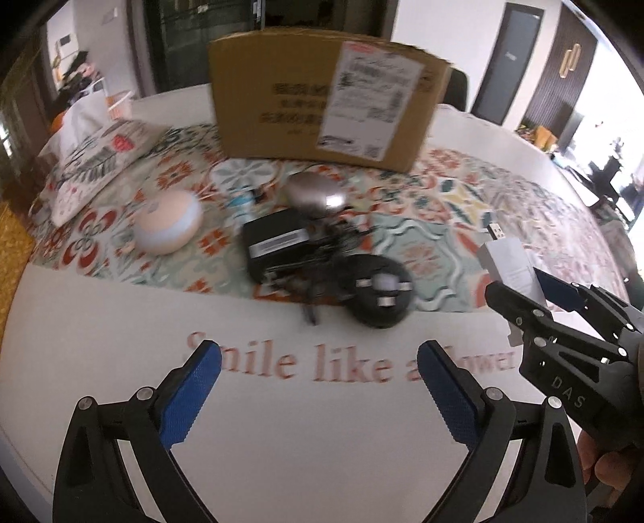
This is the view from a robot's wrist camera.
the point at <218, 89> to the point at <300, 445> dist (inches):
12.4
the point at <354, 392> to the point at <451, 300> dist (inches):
4.5
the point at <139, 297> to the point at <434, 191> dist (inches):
13.1
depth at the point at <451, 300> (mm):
194
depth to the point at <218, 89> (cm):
18.5
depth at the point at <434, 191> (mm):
268
